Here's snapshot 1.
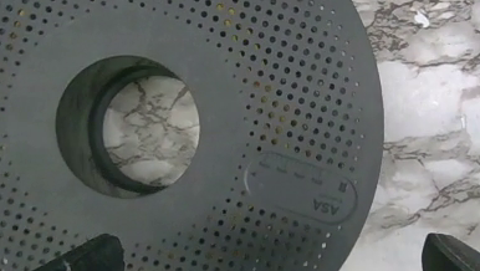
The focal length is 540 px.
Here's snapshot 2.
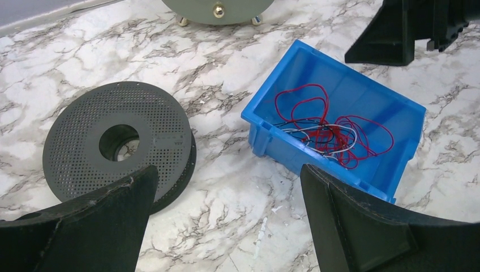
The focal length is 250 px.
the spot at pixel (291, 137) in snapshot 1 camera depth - 8 inches
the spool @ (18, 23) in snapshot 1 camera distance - 9 inches
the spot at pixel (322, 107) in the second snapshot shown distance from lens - 17 inches
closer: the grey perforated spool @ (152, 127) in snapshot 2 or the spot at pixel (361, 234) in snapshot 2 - The spot at pixel (361, 234) in snapshot 2
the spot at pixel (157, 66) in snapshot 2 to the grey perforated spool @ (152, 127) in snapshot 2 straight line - 7 inches
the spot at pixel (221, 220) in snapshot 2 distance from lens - 15 inches
